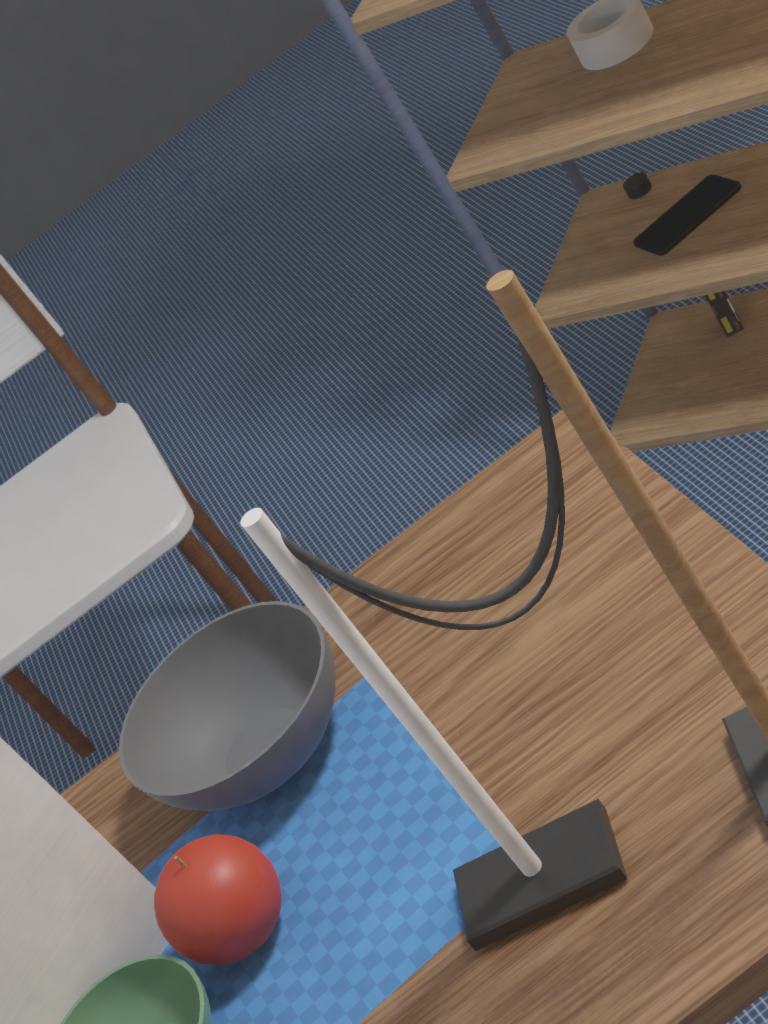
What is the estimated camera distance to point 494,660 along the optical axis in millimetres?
1202

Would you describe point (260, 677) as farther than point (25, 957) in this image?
Yes

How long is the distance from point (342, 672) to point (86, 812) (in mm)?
236

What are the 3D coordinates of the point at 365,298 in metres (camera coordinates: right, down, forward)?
(-0.037, -0.423, 3.349)

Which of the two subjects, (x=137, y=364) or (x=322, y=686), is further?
(x=137, y=364)

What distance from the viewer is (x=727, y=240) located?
231.7 centimetres

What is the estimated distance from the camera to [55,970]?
110.4cm

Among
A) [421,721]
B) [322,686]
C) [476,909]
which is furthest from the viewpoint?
[322,686]

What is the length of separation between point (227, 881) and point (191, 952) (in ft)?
0.175

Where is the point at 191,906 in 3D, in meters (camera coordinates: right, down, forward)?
(-0.123, 0.251, 1.077)

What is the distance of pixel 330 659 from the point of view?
1.207 meters

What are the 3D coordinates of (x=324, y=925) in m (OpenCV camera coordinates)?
(-0.039, 0.270, 1.105)

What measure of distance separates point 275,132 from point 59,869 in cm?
332.6

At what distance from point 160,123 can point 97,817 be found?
3.503m

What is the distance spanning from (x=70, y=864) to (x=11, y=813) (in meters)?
0.061

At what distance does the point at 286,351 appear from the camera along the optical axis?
3.365 m

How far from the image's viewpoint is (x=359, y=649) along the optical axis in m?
0.906

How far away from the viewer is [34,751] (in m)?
2.827

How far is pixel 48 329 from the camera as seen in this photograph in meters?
2.408

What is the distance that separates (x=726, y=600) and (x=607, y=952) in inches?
10.45

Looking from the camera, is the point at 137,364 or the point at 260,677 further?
the point at 137,364

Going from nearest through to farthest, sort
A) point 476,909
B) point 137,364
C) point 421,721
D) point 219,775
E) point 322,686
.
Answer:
1. point 421,721
2. point 476,909
3. point 322,686
4. point 219,775
5. point 137,364

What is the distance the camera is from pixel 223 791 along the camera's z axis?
1164 millimetres
